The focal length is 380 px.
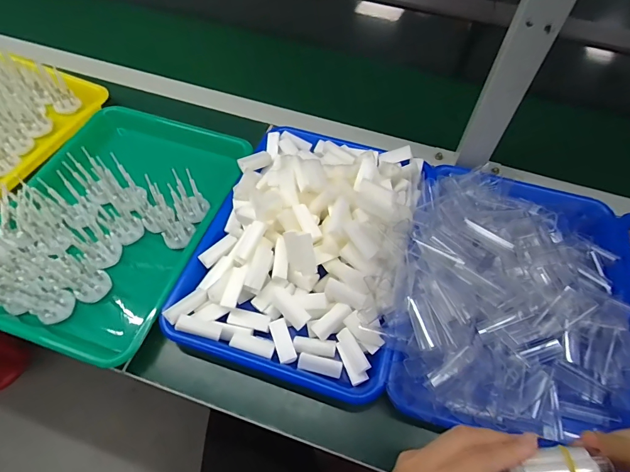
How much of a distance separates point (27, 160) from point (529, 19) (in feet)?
2.095

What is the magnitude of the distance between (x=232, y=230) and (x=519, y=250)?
320 millimetres

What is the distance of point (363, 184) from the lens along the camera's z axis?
1.469ft

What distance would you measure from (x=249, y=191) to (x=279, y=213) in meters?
0.058

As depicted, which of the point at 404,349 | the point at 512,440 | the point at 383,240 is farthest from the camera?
the point at 383,240

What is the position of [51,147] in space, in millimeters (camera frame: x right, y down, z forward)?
(-376, -127, 570)

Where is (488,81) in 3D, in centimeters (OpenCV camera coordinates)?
(20.6, -18.2, 44.6)

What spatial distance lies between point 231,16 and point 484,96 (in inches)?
69.83

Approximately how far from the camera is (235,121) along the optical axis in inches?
24.33

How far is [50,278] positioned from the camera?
44.4 centimetres

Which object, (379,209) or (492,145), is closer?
(379,209)

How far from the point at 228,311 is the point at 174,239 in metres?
0.125

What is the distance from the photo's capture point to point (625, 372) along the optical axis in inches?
14.52

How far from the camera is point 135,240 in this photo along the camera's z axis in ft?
1.601

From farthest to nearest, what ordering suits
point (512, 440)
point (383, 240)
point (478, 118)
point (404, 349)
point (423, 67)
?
point (423, 67)
point (478, 118)
point (383, 240)
point (404, 349)
point (512, 440)

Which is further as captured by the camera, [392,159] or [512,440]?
[392,159]

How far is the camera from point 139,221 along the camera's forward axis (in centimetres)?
49.5

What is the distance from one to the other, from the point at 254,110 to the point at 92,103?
0.800 ft

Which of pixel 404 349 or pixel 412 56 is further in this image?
pixel 412 56

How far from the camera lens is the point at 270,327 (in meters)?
0.414

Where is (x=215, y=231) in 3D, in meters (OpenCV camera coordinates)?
(-0.122, -0.005, 0.477)

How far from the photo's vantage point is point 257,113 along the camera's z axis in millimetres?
631

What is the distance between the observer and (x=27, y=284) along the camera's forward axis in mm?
438
